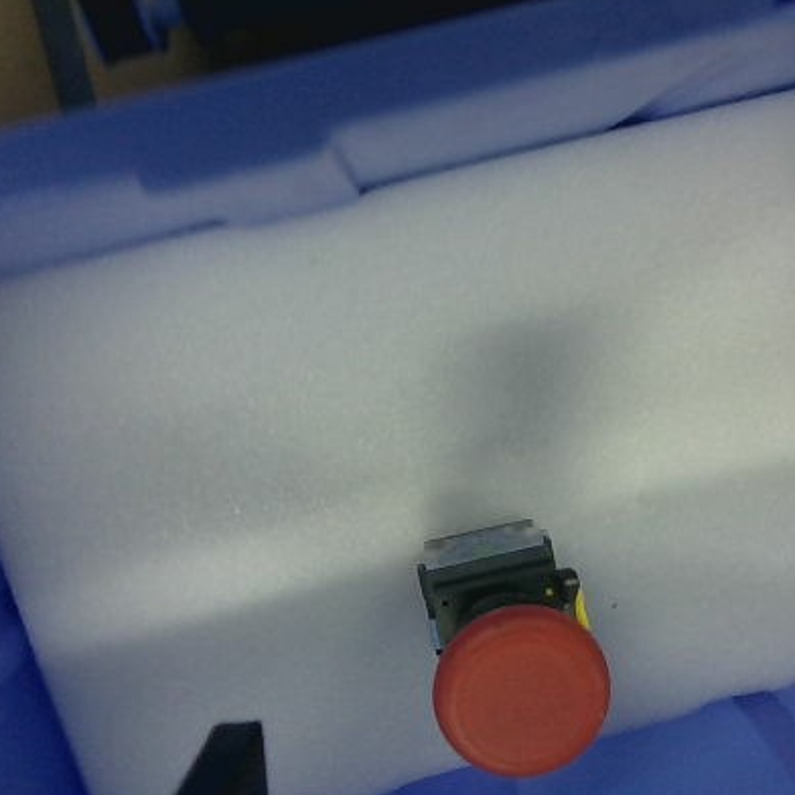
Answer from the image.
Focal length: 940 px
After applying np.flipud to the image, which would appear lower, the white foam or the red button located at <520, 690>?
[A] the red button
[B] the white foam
B
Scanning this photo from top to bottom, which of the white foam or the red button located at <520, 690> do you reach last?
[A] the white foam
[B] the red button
B
